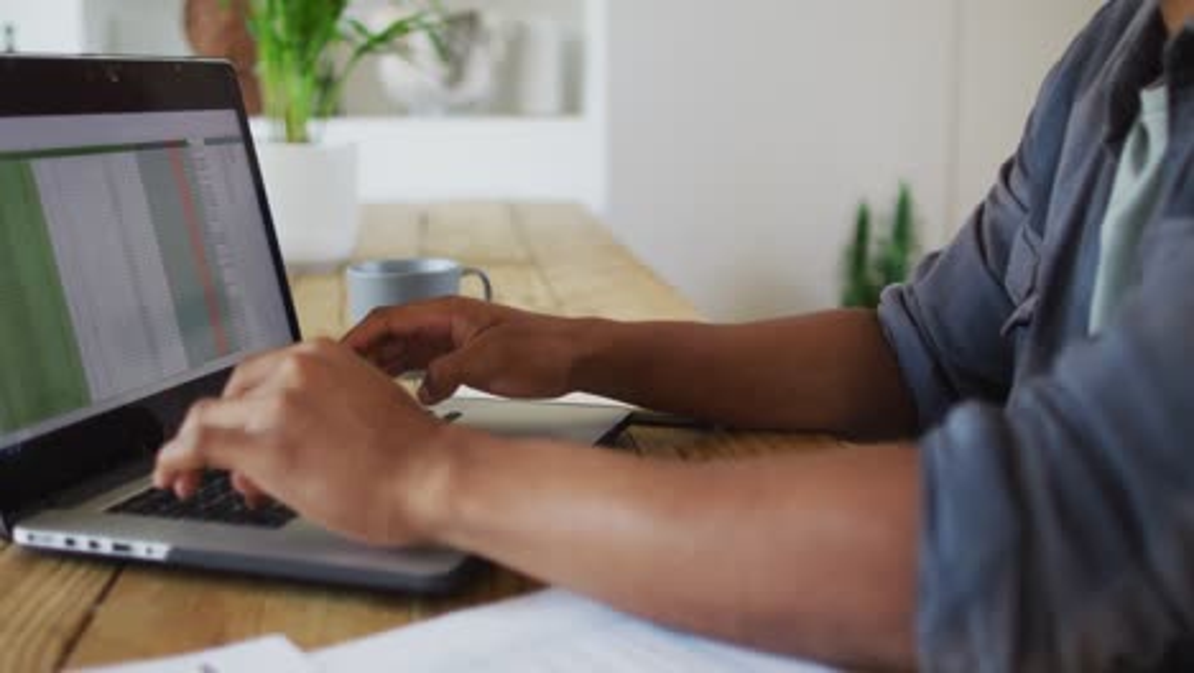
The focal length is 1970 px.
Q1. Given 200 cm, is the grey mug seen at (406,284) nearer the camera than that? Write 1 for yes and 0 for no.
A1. 1

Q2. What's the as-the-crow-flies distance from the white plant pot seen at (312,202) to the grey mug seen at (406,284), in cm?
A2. approx. 44.9 cm

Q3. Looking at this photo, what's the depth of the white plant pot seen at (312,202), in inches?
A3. approx. 78.5 in

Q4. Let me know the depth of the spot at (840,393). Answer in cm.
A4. approx. 134.3 cm

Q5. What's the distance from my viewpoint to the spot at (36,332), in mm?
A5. approx. 1124 mm

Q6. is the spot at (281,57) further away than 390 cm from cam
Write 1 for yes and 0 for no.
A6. 0

